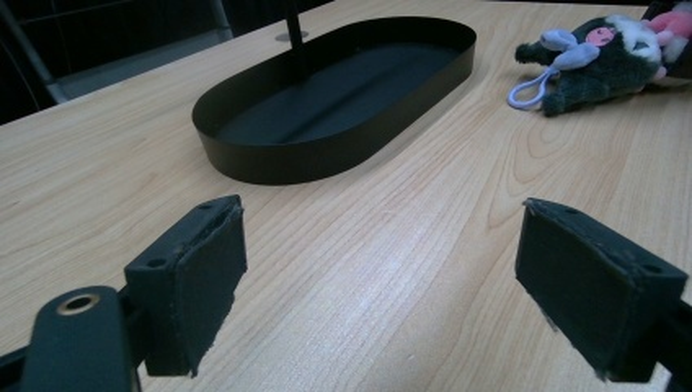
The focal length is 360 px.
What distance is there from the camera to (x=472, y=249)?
0.178 metres

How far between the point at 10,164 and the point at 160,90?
15.2 cm

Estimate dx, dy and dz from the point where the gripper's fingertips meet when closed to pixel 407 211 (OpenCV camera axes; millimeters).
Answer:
(25, 1, 90)

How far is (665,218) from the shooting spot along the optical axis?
0.594 feet

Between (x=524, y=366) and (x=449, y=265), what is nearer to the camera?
(x=524, y=366)

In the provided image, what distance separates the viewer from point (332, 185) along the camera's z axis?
0.753 ft

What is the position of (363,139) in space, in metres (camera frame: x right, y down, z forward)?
(0.011, -0.038, 0.237)

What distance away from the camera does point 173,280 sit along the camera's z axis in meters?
0.062

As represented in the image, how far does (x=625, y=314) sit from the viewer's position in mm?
62

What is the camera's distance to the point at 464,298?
0.515 feet

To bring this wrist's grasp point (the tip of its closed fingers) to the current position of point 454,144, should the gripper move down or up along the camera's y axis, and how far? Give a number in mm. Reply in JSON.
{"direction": "up", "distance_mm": 44}

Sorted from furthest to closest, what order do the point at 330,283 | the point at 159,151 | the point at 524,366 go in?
the point at 159,151
the point at 330,283
the point at 524,366

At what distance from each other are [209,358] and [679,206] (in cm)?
24.4

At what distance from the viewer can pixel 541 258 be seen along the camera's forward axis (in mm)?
86

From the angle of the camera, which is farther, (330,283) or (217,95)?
(217,95)

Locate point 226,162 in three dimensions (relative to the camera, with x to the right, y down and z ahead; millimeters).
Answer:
(-81, -23, 239)

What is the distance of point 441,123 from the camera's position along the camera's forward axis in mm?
277

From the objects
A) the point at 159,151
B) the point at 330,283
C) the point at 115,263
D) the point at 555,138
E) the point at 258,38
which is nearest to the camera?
the point at 330,283

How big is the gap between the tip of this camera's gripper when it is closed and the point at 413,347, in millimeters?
63

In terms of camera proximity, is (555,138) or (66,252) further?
(555,138)

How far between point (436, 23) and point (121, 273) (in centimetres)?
38.1

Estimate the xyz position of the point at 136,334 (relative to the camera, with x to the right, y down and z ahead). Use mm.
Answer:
(-36, 24, 61)

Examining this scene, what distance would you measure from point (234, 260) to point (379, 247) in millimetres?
108

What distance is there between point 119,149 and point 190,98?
0.315 feet

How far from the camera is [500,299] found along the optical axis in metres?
0.155

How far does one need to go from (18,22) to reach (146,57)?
0.361m

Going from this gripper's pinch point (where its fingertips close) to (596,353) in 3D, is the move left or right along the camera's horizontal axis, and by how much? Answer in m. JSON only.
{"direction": "right", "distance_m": 0.040}
